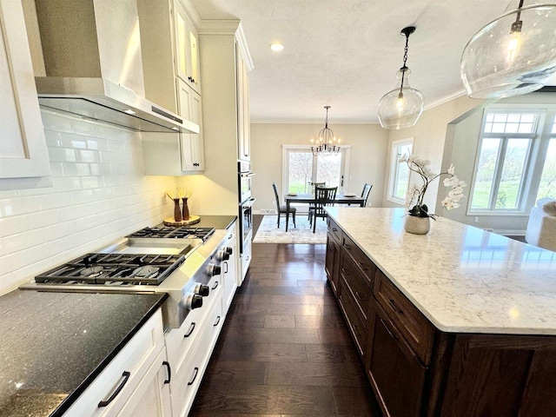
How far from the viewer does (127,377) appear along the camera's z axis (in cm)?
73

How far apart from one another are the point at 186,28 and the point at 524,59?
224 centimetres

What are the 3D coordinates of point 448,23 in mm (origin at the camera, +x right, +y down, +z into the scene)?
(1543, -1669, 2057)

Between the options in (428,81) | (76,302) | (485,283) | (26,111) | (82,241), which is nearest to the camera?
(26,111)

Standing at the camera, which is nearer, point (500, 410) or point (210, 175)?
point (500, 410)

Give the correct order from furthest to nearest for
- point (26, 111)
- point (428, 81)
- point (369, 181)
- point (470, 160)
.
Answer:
point (369, 181)
point (470, 160)
point (428, 81)
point (26, 111)

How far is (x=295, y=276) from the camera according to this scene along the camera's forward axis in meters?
3.03

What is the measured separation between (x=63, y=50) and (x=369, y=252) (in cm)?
184

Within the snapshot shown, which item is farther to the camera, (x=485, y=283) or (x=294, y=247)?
(x=294, y=247)

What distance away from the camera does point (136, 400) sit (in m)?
0.79

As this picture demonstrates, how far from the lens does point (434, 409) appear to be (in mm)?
882

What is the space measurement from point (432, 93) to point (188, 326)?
16.7ft

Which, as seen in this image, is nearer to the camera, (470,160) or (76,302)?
(76,302)

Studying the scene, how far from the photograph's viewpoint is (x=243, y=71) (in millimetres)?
2594

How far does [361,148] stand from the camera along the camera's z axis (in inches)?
258

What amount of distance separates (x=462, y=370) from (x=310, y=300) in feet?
5.73

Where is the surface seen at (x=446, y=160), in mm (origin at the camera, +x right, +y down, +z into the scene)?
(3232, -927, 4375)

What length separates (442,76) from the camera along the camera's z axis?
10.8ft

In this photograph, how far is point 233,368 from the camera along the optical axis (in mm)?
1666

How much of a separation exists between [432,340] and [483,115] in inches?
220

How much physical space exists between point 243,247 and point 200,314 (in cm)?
129

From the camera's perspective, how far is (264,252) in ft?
12.7

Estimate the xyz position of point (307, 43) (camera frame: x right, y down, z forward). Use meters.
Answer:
(0.31, -1.73, 2.38)
